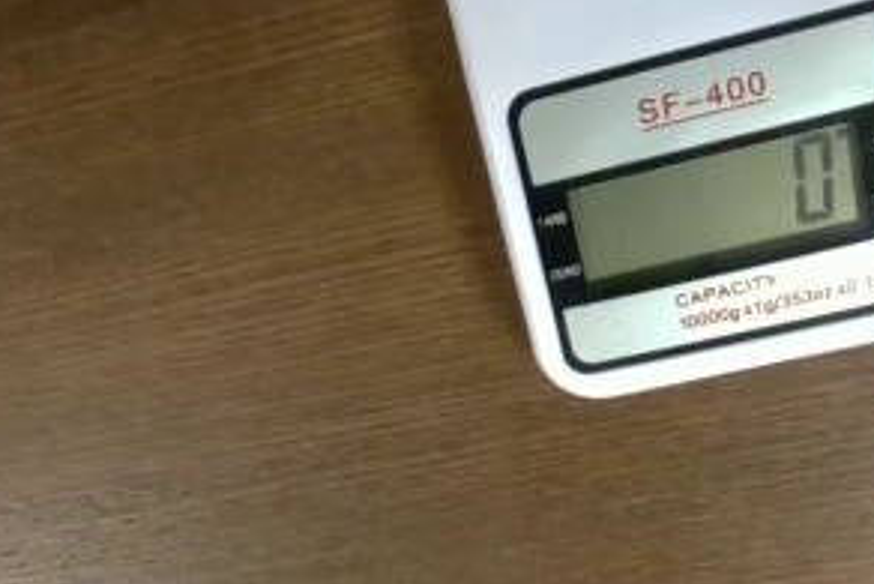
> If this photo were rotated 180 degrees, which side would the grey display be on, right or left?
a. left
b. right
a
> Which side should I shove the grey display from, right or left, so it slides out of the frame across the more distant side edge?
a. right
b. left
a
